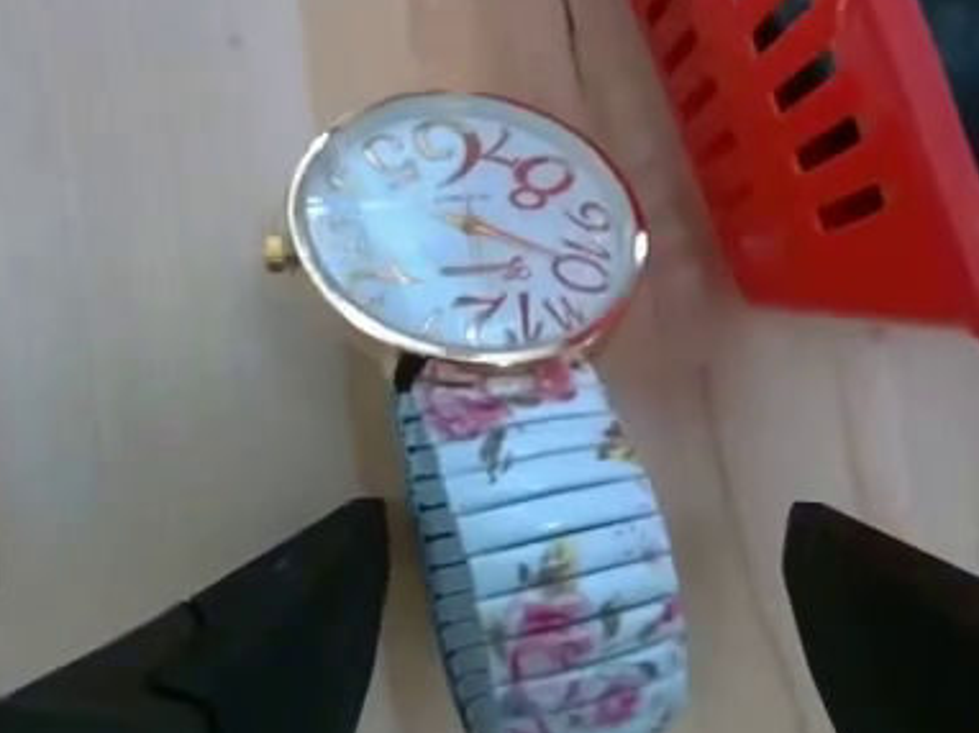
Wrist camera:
**Question:** Please give the three-axis offset from the jaws to the wristwatch. A rough figure will do.
**Answer:** 1 cm left, 2 cm up, 2 cm back

